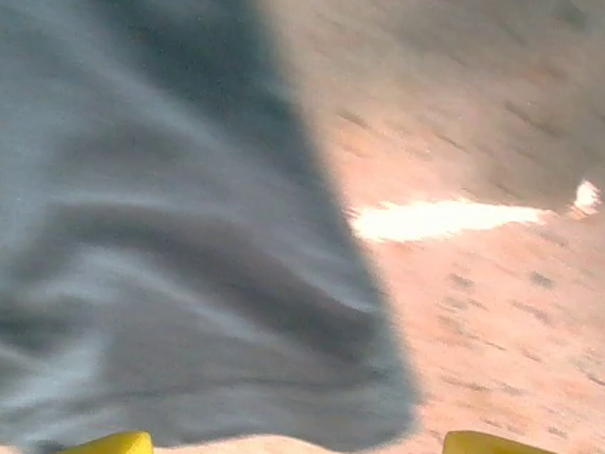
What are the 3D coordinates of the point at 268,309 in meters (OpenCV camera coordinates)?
(-0.010, 0.023, 0.158)

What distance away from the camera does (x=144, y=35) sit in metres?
0.131

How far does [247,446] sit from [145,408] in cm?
3.9

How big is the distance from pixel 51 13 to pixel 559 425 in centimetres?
16.7

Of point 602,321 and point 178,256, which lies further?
point 178,256

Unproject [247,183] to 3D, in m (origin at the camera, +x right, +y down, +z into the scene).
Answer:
(-0.014, -0.011, 0.141)

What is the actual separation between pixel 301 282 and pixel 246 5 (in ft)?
0.229

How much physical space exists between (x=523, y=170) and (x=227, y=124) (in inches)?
2.66

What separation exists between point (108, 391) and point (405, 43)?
0.155 m

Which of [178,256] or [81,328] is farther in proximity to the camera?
[81,328]

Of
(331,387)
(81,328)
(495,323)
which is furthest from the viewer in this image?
(81,328)

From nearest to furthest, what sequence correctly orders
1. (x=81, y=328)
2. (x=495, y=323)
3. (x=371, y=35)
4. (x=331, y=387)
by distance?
(x=371, y=35) < (x=495, y=323) < (x=331, y=387) < (x=81, y=328)

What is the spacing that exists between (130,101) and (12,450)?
182mm

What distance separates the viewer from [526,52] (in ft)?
0.363

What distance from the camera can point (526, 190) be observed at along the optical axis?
4.83 inches

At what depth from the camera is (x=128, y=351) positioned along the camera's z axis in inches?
7.22

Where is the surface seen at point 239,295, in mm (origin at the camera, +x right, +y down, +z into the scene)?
(-18, 19, 159)

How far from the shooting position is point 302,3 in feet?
0.388

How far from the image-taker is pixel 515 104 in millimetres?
115

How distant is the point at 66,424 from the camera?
215 millimetres

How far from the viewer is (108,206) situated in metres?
0.158

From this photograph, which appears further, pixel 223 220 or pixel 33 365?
pixel 33 365

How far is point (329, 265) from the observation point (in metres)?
0.146
